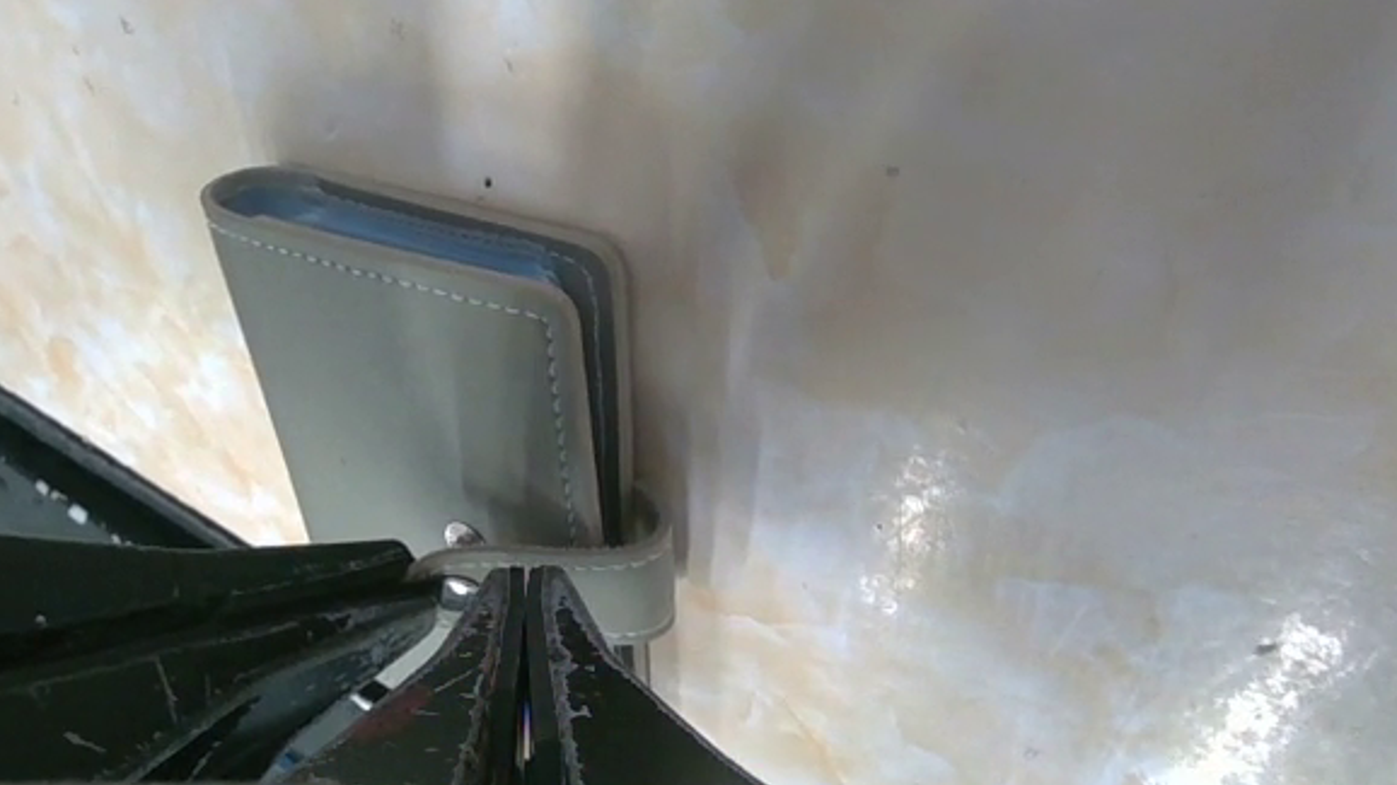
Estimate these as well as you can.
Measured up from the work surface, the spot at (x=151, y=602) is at 3 inches.
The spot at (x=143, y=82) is 0 inches above the work surface.
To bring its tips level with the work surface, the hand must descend 1 inch.
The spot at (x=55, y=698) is 3 inches above the work surface.
